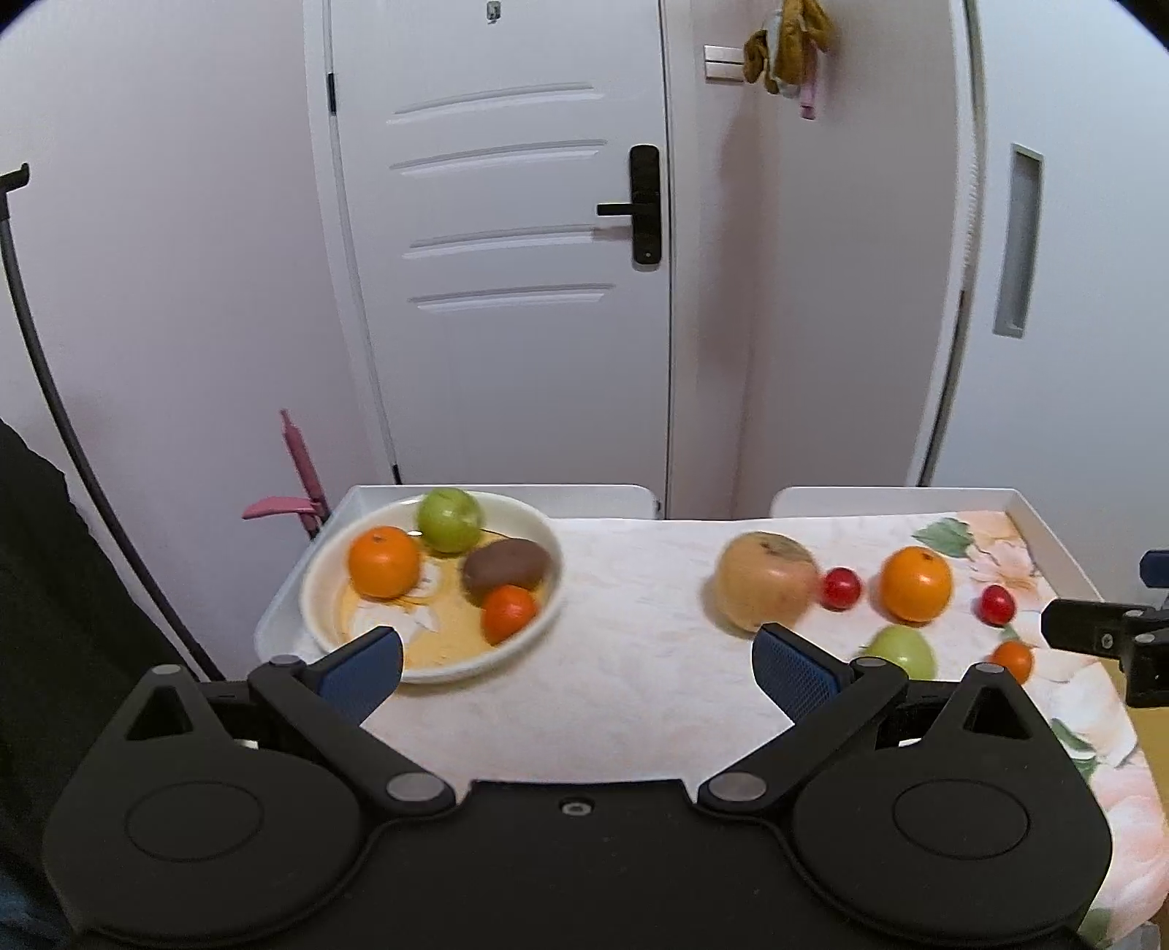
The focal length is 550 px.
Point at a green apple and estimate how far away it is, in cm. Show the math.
Pixel: (450, 519)
Endpoints: (415, 523), (484, 523)
Size in the image = 484 - 415 = 69 px
Physical size ≈ 5.6 cm
Distance = focal length · physical size / size in the image = 550 · 5.6 / 69 = 44.6 cm
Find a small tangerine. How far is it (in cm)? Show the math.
Pixel: (510, 614)
Endpoints: (481, 628), (532, 592)
Size in the image = √((532 - 481)² + (628 - 592)²) = 62 px
Physical size ≈ 4.1 cm
Distance = focal length · physical size / size in the image = 550 · 4.1 / 62 = 36.4 cm
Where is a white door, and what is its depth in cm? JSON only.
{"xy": [505, 256], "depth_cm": 115.1}
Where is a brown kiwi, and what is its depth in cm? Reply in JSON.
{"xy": [506, 565], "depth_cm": 37.7}
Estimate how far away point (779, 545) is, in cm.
35.0
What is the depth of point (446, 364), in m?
1.305
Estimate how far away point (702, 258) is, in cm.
111.7
